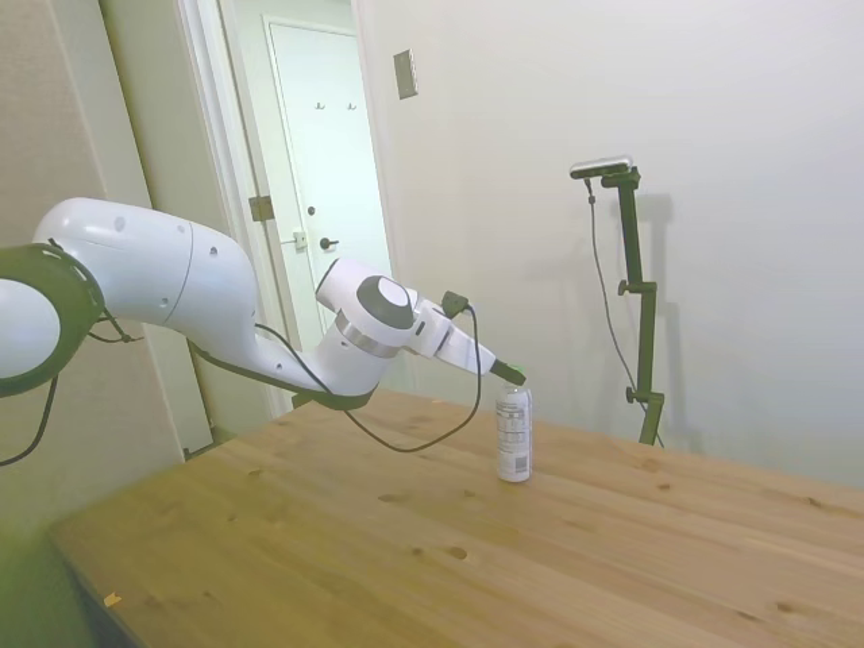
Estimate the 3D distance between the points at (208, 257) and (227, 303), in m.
0.048
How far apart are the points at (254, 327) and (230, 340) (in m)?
0.031
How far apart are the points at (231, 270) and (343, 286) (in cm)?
20.1
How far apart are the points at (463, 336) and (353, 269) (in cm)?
18.0
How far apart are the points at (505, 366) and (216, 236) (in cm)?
47.6
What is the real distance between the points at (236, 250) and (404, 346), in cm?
30.3
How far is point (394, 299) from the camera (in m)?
0.683
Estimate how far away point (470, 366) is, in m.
0.739
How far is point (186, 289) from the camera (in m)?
0.494
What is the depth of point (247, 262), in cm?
54.6
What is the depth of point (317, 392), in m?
0.683
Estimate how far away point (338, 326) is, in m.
0.680
